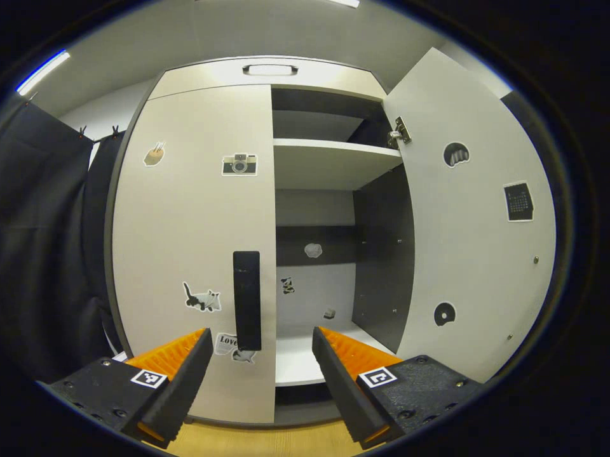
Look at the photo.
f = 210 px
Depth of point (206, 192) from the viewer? 25 cm
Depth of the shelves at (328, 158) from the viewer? 36 cm
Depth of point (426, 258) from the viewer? 29 cm
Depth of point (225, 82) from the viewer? 28 cm
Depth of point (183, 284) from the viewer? 23 cm
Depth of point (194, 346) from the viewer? 10 cm
